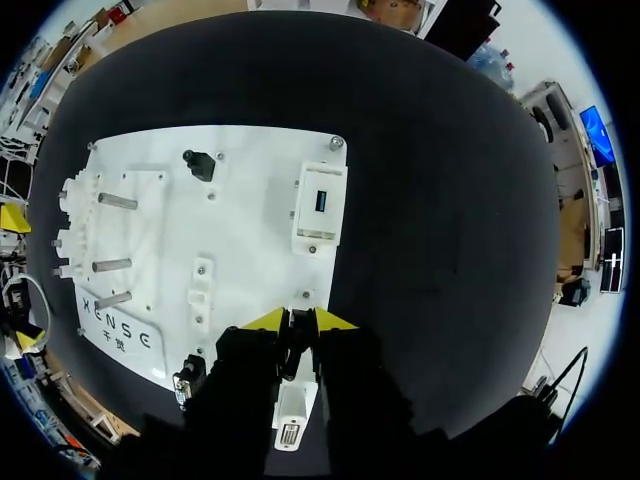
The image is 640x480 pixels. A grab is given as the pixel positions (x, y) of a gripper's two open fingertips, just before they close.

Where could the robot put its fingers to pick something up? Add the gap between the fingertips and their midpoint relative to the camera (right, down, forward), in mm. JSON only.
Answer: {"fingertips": [[189, 171], [228, 173]], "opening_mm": 31, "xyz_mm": [-68, -42, 128]}

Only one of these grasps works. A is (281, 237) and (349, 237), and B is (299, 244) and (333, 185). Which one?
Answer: A

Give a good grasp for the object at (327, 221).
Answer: [[279, 201], [355, 212]]

